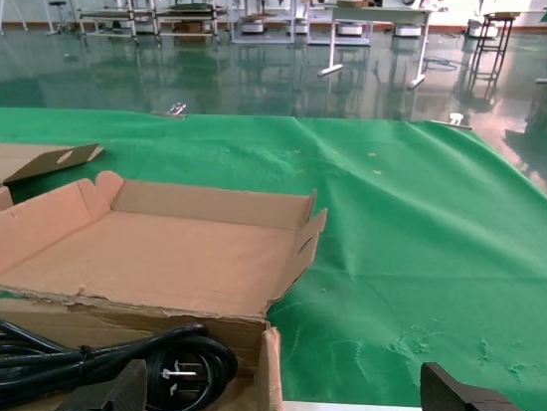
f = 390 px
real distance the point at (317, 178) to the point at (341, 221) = 99 mm
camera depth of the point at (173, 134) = 646 mm
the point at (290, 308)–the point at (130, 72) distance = 3893 mm
